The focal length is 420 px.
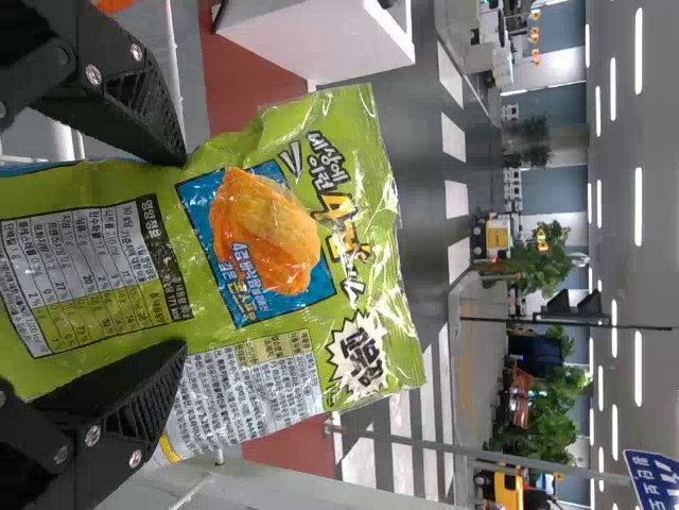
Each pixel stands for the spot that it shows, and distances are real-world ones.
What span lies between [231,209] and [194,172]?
0.068 feet

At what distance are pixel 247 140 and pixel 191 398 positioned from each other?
0.377ft

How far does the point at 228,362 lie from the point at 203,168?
3.31 inches

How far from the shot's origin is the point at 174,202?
0.537 feet

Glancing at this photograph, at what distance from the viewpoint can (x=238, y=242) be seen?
0.551ft

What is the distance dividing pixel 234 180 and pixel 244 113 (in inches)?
65.54

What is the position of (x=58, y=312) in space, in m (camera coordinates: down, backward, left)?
(0.024, -0.167, 0.115)

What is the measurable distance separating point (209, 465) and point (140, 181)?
15.6 centimetres

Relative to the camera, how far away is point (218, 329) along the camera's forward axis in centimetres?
17.9

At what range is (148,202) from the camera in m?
0.163

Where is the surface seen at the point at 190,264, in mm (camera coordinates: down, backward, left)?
(5, -170, 63)

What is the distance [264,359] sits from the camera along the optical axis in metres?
0.185

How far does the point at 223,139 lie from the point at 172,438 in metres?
0.134

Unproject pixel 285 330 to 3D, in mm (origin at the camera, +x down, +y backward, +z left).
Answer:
(34, -183, 26)

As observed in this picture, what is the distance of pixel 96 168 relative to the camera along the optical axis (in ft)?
0.551

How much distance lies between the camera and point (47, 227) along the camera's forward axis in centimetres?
16.2

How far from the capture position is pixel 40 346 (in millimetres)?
168

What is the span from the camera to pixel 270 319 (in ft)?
0.595
